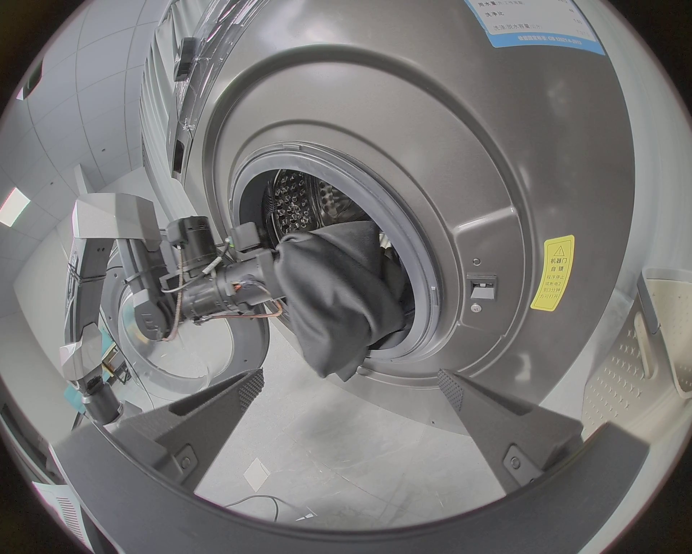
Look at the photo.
Which lies at the greater depth: the point at (494,174) or the point at (256,423)?
The point at (256,423)
Who is nearer to the camera, the point at (315,392) or the point at (204,271)?
The point at (204,271)
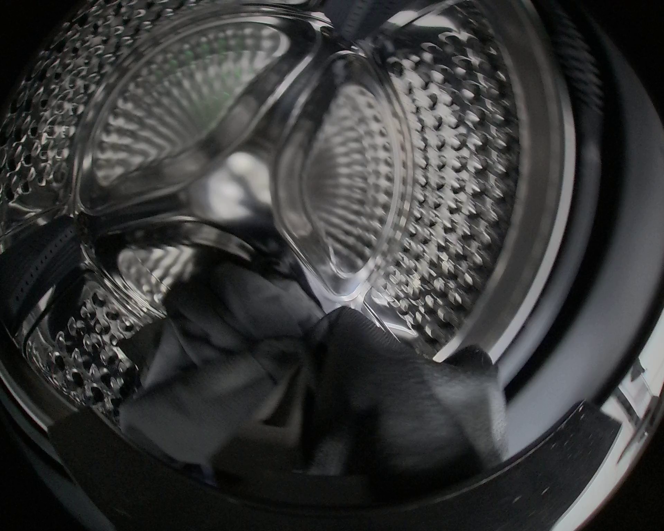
Which lies at the greater depth: the point at (450,250) or the point at (484,169)?
The point at (450,250)
Who is nearer to the camera, the point at (305,170) or the point at (407,145)?
The point at (305,170)
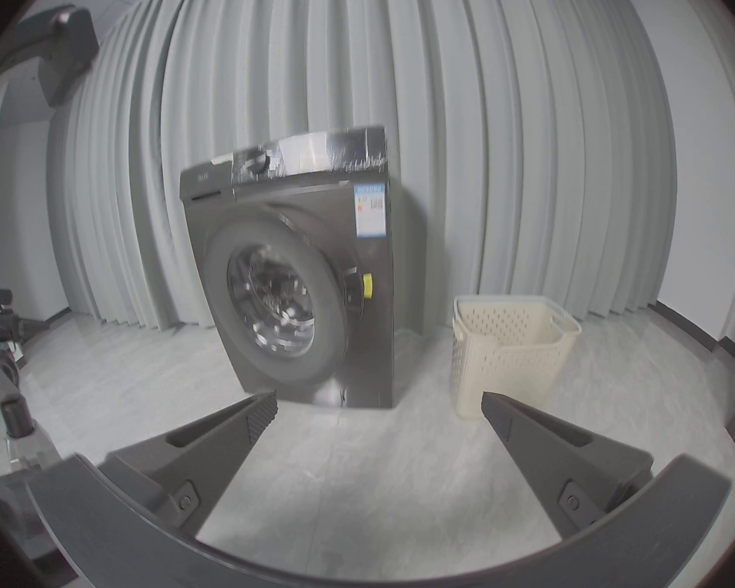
Which lies at the greater depth: the point at (304,429) or the point at (412,279)?
The point at (412,279)
Who is nearer to the camera, the point at (426,266) or the point at (172,317)?
The point at (426,266)
